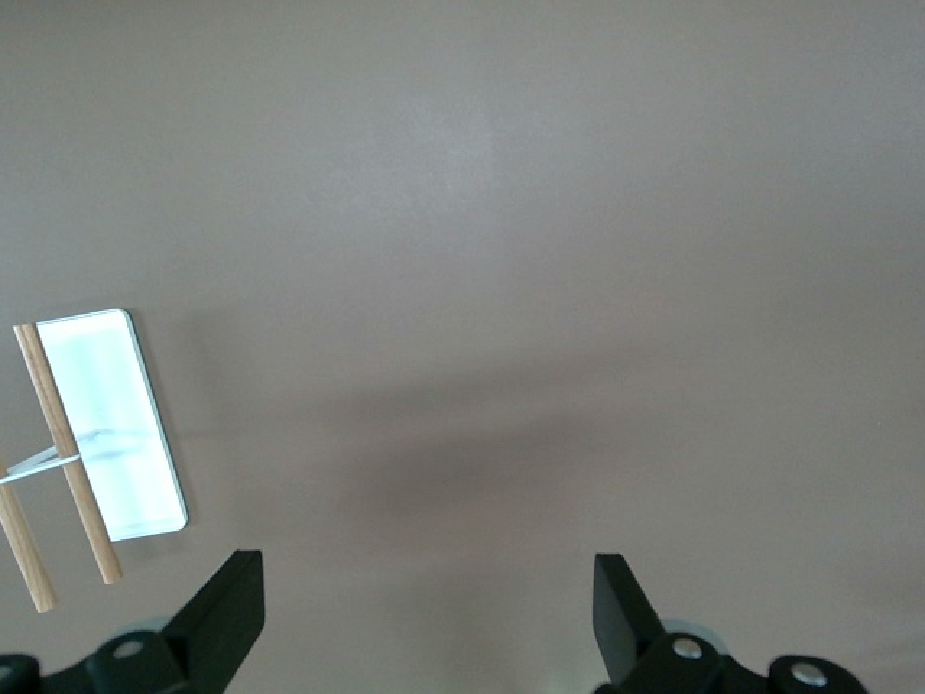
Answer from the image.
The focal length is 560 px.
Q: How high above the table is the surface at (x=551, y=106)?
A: About 0.0 inches
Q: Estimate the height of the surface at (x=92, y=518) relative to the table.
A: About 4.0 inches
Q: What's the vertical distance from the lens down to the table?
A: About 22.0 inches
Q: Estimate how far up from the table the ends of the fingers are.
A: About 16.2 inches
